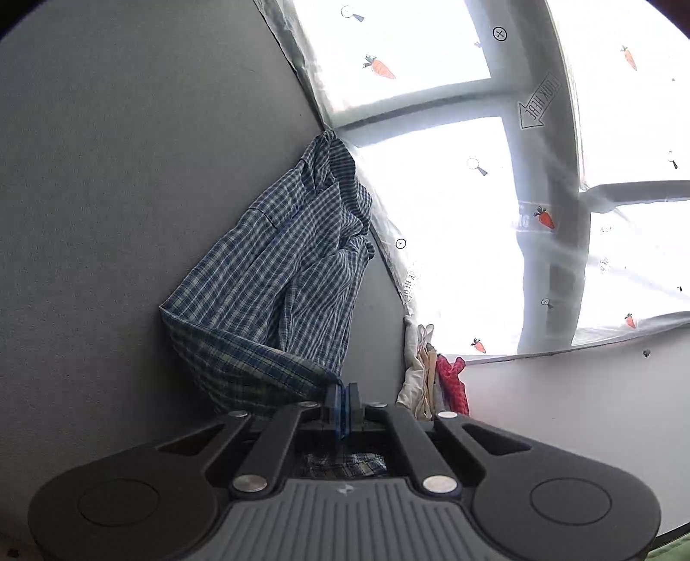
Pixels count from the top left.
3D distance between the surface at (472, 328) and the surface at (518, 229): 0.38 m
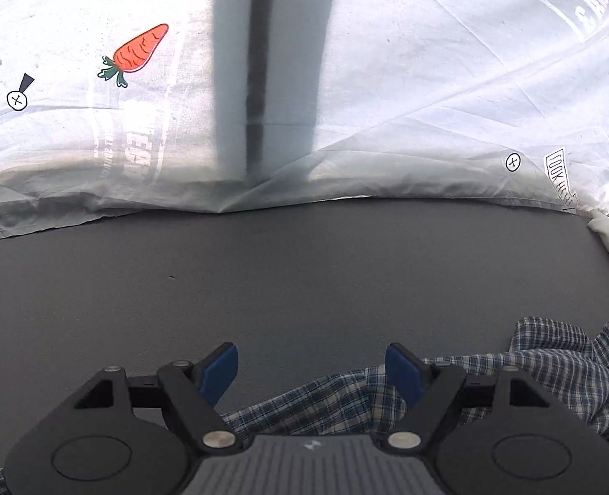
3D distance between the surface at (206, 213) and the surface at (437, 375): 0.25 m
